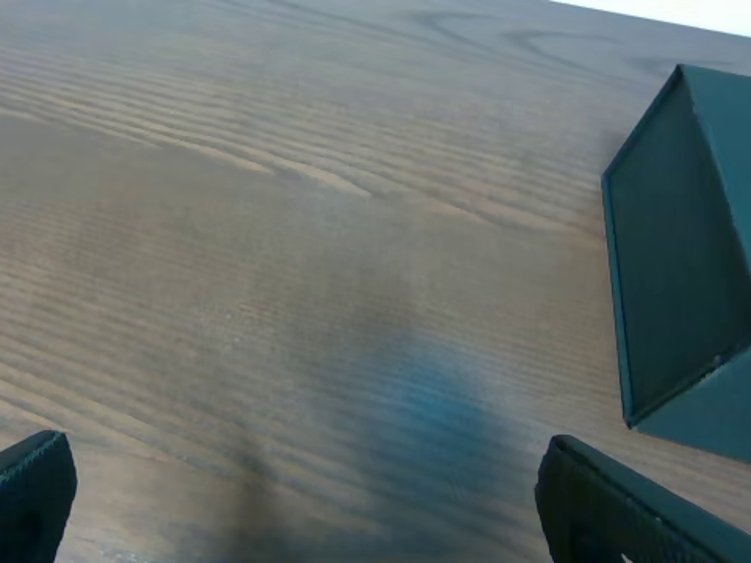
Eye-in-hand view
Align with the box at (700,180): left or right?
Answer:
right
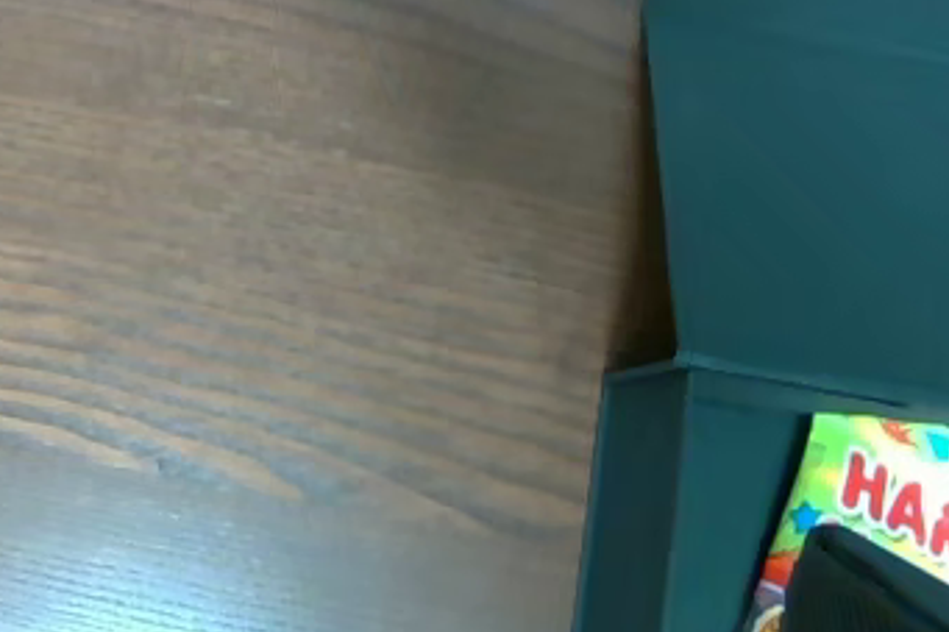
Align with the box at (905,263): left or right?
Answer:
right
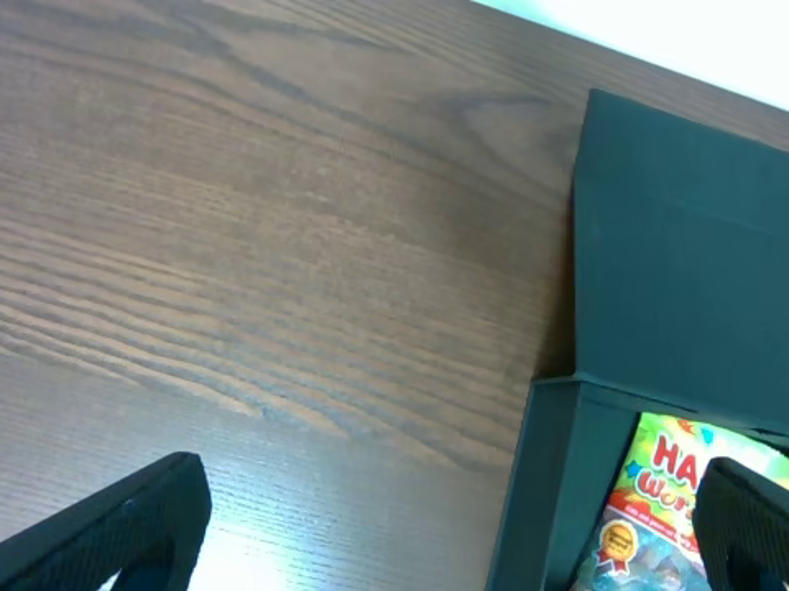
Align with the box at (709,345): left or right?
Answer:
right
